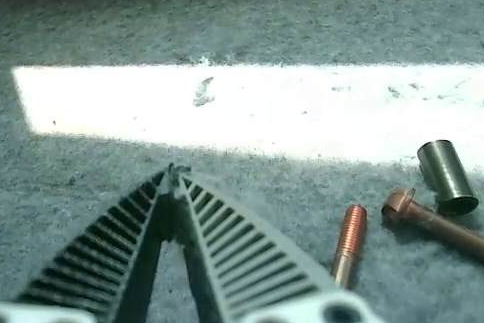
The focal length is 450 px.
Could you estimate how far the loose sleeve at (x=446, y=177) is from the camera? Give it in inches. Roughly 8.6 in.
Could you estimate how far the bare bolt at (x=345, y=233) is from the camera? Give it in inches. Roughly 8.4 in.
